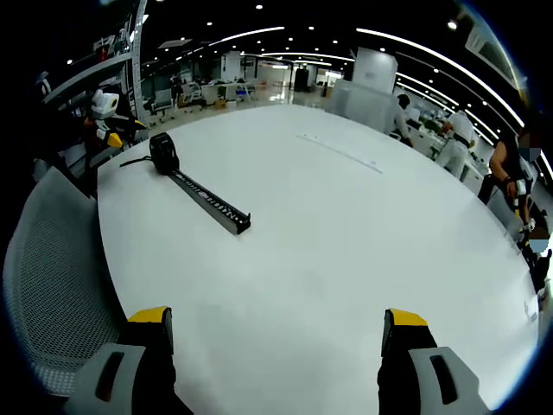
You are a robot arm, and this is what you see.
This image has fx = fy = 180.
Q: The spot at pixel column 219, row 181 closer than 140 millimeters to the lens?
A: no
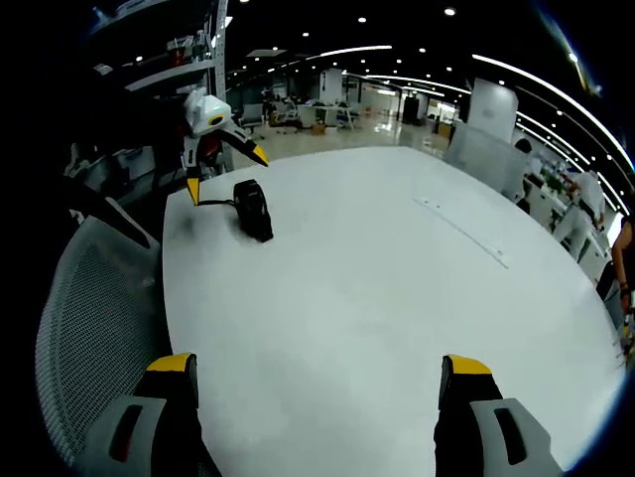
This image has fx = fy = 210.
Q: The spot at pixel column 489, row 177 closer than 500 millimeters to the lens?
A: no
